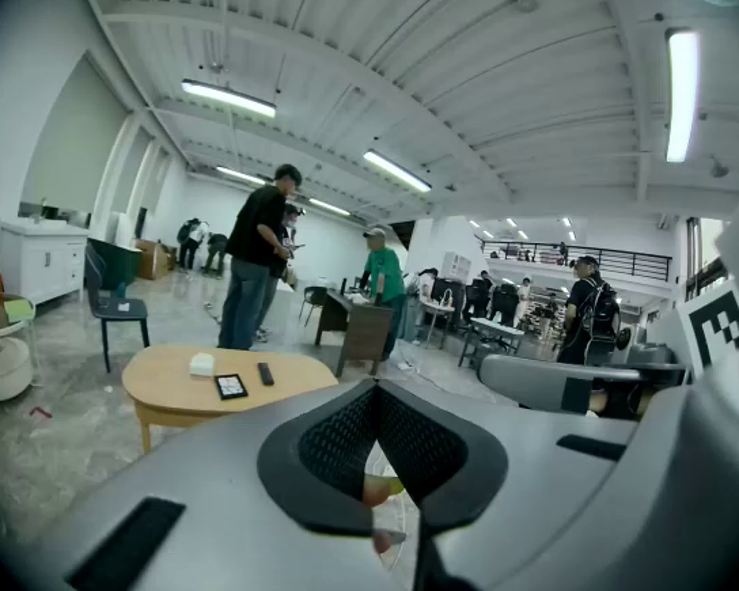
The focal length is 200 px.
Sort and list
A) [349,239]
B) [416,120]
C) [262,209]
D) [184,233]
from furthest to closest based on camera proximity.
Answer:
[349,239] > [184,233] > [416,120] > [262,209]

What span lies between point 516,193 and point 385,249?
2.385 metres

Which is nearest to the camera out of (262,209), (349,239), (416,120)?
(262,209)

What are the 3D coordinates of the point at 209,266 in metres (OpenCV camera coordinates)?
(-3.929, -0.637, 4.277)

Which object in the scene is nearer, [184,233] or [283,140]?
[283,140]

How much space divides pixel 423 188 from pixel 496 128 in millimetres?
1391

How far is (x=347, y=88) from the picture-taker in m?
1.571

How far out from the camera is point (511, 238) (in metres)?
5.034

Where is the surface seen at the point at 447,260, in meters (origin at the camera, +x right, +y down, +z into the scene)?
(2.040, -0.905, 5.078)

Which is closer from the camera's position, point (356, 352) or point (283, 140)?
point (356, 352)

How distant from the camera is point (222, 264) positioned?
4431mm

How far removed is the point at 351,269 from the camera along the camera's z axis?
602.8cm

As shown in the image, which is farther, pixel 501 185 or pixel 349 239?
pixel 349 239

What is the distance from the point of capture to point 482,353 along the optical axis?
9.650 ft

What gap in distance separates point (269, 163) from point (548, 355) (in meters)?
7.489

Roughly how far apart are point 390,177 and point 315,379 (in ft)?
12.022

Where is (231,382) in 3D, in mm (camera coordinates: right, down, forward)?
(-589, 384, 761)

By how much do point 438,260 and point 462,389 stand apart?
2963 mm

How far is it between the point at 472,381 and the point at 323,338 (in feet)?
6.718

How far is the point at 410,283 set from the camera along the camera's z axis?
3350 mm

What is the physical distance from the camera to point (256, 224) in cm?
142.0

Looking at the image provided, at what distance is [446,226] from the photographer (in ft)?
13.803

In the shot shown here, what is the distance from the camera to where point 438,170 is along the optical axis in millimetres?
2778
